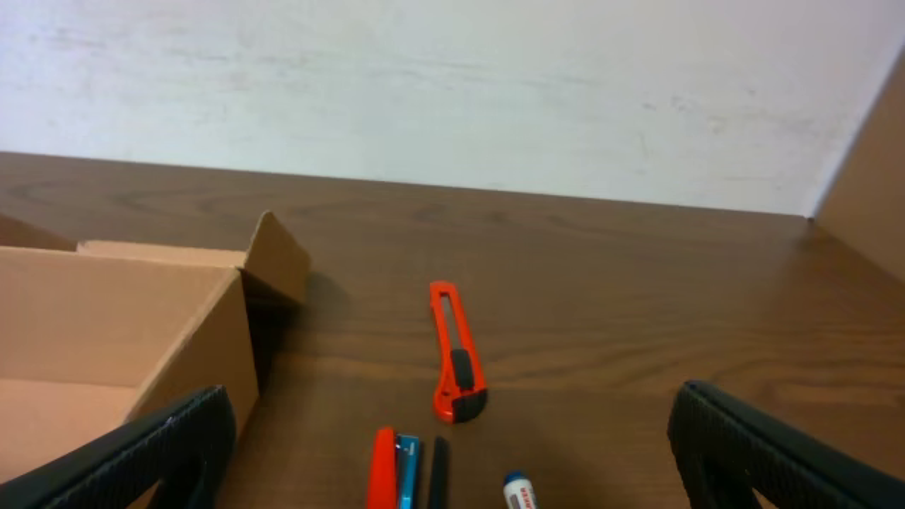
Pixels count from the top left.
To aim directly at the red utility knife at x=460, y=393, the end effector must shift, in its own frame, down.
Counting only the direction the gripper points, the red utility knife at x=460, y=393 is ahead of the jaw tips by 0.165 meters.
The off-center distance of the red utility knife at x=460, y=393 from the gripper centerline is 0.007 meters right.
